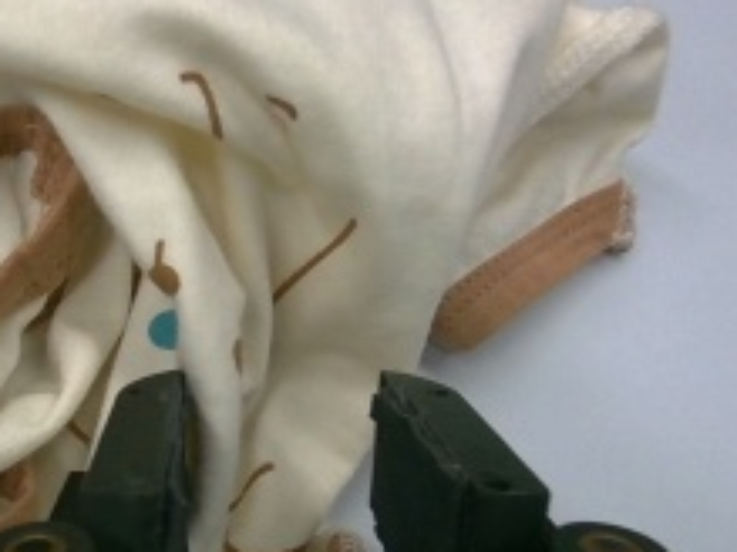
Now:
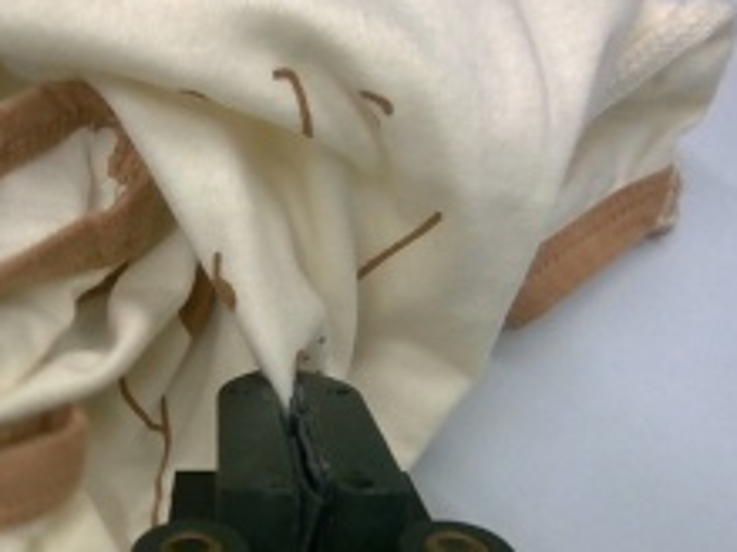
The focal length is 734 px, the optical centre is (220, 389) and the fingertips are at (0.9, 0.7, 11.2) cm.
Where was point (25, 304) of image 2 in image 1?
out of view
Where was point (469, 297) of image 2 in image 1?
[391, 304]
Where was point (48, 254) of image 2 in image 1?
out of view
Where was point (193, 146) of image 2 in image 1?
[118, 146]
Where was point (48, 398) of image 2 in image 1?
[3, 458]
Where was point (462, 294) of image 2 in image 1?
[384, 301]
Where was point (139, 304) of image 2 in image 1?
[82, 334]
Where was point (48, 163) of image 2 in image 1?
out of view
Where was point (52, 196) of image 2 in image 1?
out of view
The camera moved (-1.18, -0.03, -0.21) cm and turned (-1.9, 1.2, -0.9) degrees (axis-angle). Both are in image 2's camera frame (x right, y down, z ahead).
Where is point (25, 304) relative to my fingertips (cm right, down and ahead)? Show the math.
Match in image 1: out of view, so can't triangulate
Depth ≈ 12.2 cm
Right of the camera = (x − centre x) × depth / focal length = (25 − 220) × 12.2 / 734 = -3.2 cm
Down from the camera = (y − centre y) × depth / focal length = (304 − 389) × 12.2 / 734 = -1.4 cm
From the fingertips = (right, down, depth) − fingertips = (-3.2, -1.4, 12.2) − (0.9, 0.7, 11.2) = (-4.1, -2.1, 1.0) cm
Is that point where the fingertips would close? no
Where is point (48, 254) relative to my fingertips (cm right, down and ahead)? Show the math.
Match in image 1: out of view, so can't triangulate
Depth ≈ 11.7 cm
Right of the camera = (x − centre x) × depth / focal length = (48 − 220) × 11.7 / 734 = -2.7 cm
Down from the camera = (y − centre y) × depth / focal length = (254 − 389) × 11.7 / 734 = -2.2 cm
From the fingertips = (right, down, depth) − fingertips = (-2.7, -2.2, 11.7) − (0.9, 0.7, 11.2) = (-3.6, -2.9, 0.5) cm
Is that point where the fingertips would close? no
